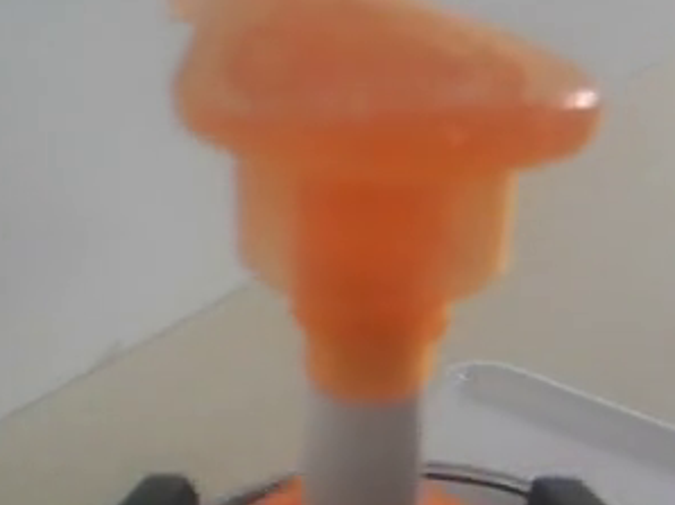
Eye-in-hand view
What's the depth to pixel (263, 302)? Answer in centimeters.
68.5 centimeters.
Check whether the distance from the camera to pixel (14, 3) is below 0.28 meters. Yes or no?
No.
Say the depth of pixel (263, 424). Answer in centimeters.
57.3 centimeters.
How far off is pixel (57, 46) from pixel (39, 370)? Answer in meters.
0.169 meters.
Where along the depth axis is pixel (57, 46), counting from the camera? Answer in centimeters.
52.7 centimeters.
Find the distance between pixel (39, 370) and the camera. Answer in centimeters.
58.4 centimeters.
